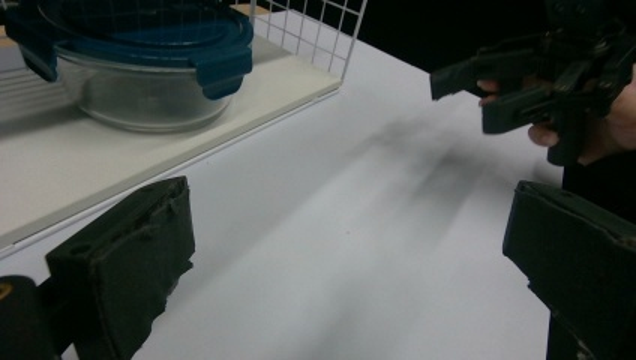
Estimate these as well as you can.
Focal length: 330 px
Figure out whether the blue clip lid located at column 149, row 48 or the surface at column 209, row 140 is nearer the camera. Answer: The blue clip lid located at column 149, row 48 is closest.
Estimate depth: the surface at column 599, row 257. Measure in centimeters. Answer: About 6.5 cm.
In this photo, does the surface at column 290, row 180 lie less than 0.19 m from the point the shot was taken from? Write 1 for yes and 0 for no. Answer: 0
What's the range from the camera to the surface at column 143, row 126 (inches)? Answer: Looks like 9.4 in.
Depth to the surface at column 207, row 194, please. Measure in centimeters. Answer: It's roughly 23.3 cm from the lens.
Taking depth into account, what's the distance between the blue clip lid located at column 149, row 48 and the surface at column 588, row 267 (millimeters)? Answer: 231 mm
